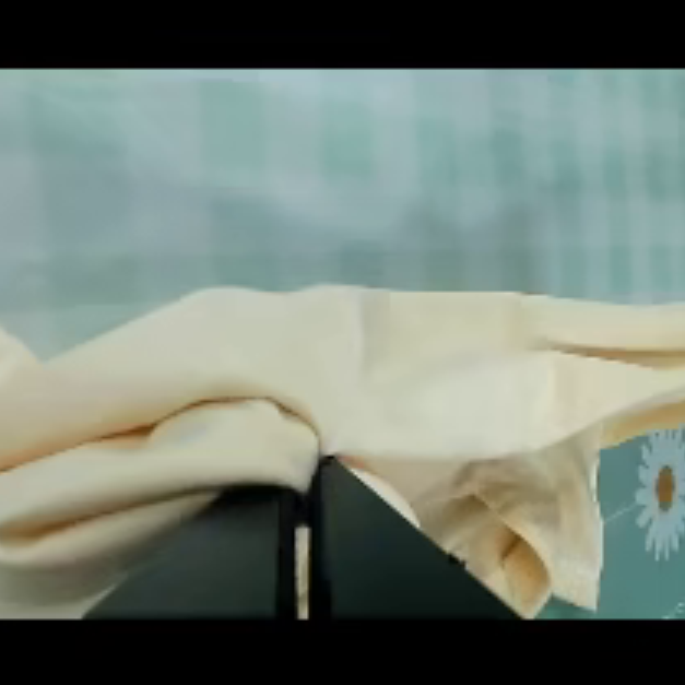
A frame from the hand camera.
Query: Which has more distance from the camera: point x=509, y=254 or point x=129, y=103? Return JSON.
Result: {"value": "point x=509, y=254"}
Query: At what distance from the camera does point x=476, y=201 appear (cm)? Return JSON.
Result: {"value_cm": 49.6}
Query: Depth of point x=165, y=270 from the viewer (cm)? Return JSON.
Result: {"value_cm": 32.9}
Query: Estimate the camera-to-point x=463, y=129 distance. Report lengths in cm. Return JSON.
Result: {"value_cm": 48.9}
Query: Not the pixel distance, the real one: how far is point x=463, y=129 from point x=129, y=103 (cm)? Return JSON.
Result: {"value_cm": 23.6}
